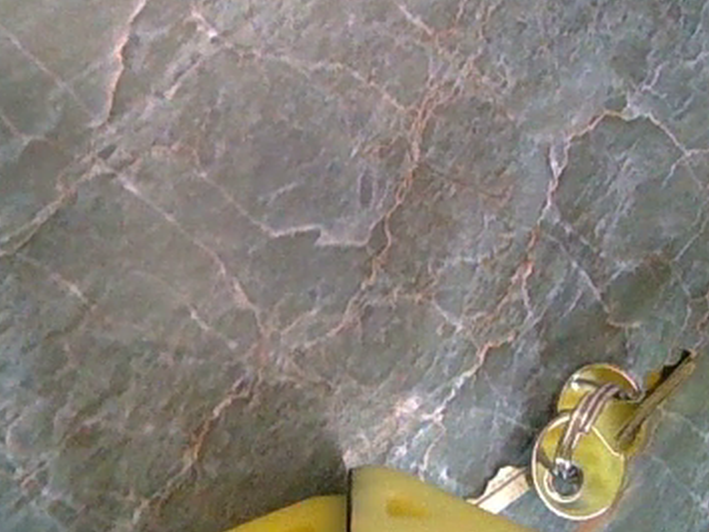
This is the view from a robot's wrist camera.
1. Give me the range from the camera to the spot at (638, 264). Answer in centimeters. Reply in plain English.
In this image, the depth of the spot at (638, 264) is roughly 11.4 cm.
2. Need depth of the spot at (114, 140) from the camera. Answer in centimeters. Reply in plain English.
From the viewpoint of this photo, the spot at (114, 140) is 8.1 cm away.
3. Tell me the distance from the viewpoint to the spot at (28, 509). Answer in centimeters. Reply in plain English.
The estimated depth of the spot at (28, 509) from the camera is 8.1 cm.
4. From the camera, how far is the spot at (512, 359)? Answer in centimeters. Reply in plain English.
The estimated depth of the spot at (512, 359) from the camera is 10.6 cm.
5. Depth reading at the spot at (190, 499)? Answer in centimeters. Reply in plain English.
The distance between the lens and the spot at (190, 499) is 8.9 cm.
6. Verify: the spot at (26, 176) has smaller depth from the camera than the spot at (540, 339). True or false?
true
